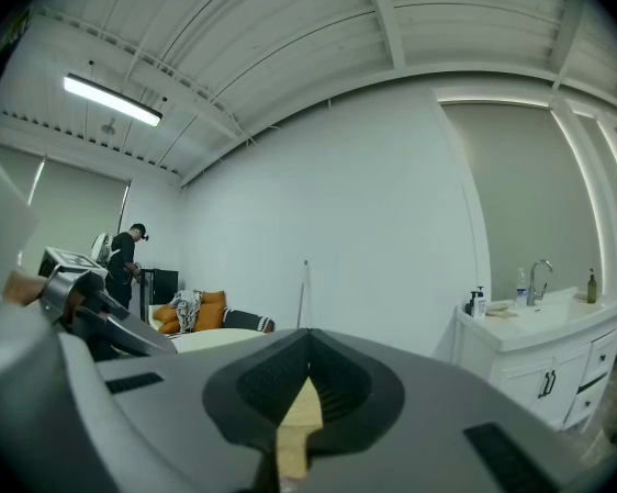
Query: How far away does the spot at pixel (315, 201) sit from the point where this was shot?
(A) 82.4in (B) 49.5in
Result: B
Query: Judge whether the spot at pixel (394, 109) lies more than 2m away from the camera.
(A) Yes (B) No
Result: B
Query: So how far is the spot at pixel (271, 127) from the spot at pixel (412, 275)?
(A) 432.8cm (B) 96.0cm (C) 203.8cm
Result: C
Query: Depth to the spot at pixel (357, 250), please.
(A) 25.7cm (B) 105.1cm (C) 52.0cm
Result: B
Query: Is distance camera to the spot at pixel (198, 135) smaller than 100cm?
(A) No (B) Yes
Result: A
